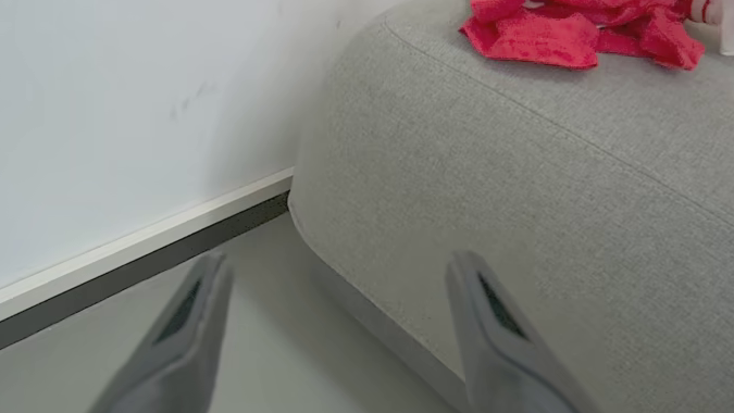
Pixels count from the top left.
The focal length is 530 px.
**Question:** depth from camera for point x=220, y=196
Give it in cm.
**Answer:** 61.8 centimetres.

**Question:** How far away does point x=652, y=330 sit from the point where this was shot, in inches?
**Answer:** 13.2 inches.

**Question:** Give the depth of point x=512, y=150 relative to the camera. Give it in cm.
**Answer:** 37.5 centimetres.

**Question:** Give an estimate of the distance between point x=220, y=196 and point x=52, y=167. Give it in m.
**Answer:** 0.213 metres.

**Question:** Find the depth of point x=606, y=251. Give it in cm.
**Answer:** 34.5 centimetres.

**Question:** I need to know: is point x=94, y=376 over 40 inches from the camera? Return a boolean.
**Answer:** False

